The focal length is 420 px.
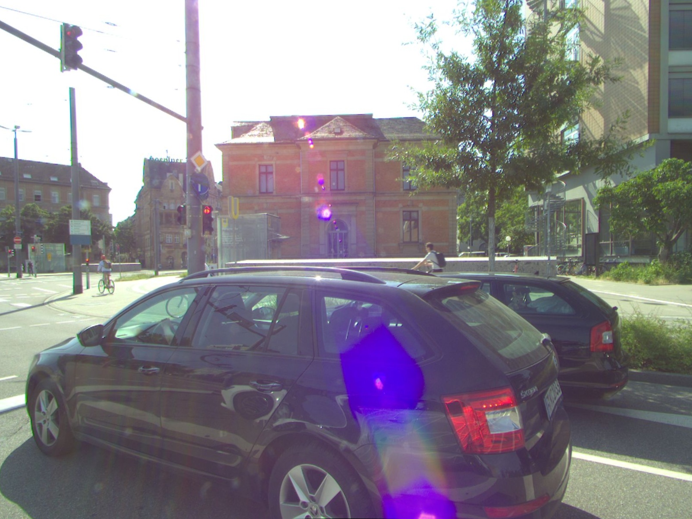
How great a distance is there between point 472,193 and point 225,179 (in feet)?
106

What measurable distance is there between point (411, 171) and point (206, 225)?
6074 millimetres

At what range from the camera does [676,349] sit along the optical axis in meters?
6.01

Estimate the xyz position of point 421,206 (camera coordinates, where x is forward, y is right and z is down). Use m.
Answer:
(36.00, 6.42, -4.26)

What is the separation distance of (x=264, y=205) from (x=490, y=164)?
101 feet

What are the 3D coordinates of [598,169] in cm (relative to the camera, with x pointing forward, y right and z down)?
(670, 396, -135)

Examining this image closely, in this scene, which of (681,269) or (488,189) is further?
(681,269)

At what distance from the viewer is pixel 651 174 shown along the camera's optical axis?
72.9 ft

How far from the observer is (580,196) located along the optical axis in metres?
31.7

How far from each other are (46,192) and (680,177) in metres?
92.1

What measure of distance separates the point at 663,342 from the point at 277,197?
3270 cm

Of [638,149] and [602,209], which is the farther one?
[602,209]

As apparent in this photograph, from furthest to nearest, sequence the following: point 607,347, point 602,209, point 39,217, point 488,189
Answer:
1. point 39,217
2. point 602,209
3. point 488,189
4. point 607,347

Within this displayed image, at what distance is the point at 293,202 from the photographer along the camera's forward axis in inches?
1435

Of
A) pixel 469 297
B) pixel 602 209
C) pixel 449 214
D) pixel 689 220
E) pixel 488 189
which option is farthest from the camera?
pixel 449 214

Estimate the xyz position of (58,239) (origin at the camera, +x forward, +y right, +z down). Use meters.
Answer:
(72.17, -48.86, -3.17)

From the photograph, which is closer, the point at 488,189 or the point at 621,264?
the point at 488,189

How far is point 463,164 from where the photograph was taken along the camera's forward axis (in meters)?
7.19

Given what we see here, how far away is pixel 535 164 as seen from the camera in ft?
22.1

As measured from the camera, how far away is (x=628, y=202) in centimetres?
2286

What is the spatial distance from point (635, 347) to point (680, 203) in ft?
59.6

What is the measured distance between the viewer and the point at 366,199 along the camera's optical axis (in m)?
35.4

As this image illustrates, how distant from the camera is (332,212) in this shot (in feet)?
116
